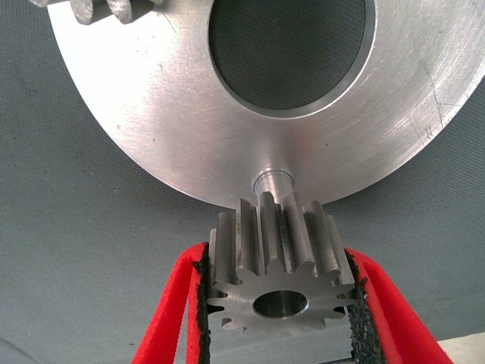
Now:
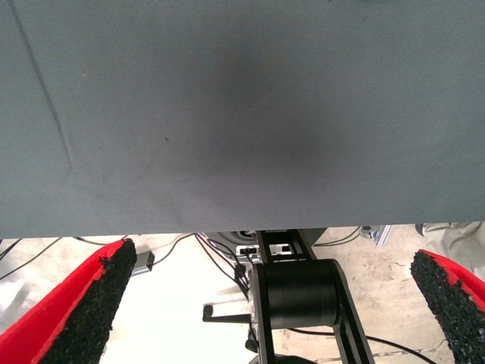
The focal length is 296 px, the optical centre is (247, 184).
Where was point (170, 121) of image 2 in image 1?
[127, 332]
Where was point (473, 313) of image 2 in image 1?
on the gripper
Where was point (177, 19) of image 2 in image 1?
[92, 273]
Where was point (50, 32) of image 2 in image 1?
out of view
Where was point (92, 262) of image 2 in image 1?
on the gripper
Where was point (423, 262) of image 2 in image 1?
on the gripper
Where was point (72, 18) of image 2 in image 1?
out of view
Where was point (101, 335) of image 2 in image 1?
on the gripper
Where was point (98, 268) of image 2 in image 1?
on the gripper
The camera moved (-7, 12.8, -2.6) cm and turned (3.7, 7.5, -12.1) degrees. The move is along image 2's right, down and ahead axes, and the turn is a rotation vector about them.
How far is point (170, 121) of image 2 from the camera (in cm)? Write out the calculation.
Same point in image 1: (127, 332)
Lens distortion: small
Corrected for the turn = (127, 332) rotated by (-3.7, -7.5, 12.1) degrees = (39, 332)
Disparity in y = 332 - 121 = 211 px
Pixels from centre = 332 - 184 = 148 px
Depth = (focal length · move down - pixels from centre · move ahead) / disparity = (296 · 12.8 - 148 · (-2.6)) / 211 = (3788.8 - (-384.8)) / 211 = 4173.6 / 211 = 19.8 cm
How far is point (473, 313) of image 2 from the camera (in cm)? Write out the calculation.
Same point in image 1: it moves with the camera, so can't triangulate
Estimated depth ≈ 7.1 cm
